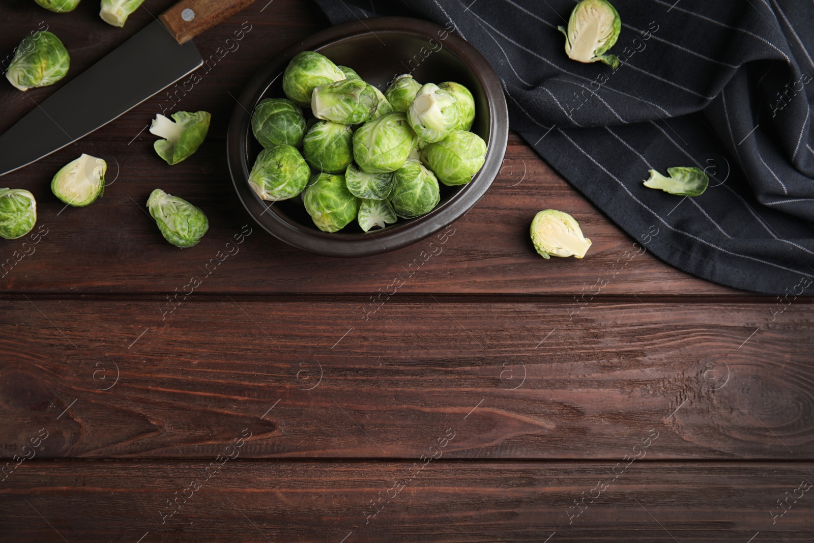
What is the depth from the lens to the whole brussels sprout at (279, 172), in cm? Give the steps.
Edge pixels: (249, 174), (310, 174)
Real size parallel to the image plane ≈ 3.6 cm
Apparent size = 310 - 249 = 61 px
Focal length ≈ 1370 px
Distance = focal length * real size / apparent size = 1370 * 3.6 / 61 = 80.9 cm
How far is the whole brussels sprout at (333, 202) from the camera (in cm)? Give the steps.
Edge pixels: (313, 176), (343, 228)
Real size parallel to the image plane ≈ 3.6 cm
Apparent size = sqrt((343 - 313)^2 + (228 - 176)^2) = 60 px
Distance = focal length * real size / apparent size = 1370 * 3.6 / 60 = 82.2 cm
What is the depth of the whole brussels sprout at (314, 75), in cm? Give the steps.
Edge pixels: (286, 96), (332, 61)
Real size parallel to the image plane ≈ 3.4 cm
Apparent size = sqrt((332 - 286)^2 + (96 - 61)^2) = 58 px
Distance = focal length * real size / apparent size = 1370 * 3.4 / 58 = 80.3 cm
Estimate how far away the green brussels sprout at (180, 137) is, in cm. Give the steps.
Edge pixels: (149, 129), (208, 129)
Real size parallel to the image plane ≈ 3.8 cm
Apparent size = 208 - 149 = 59 px
Distance = focal length * real size / apparent size = 1370 * 3.8 / 59 = 88.2 cm
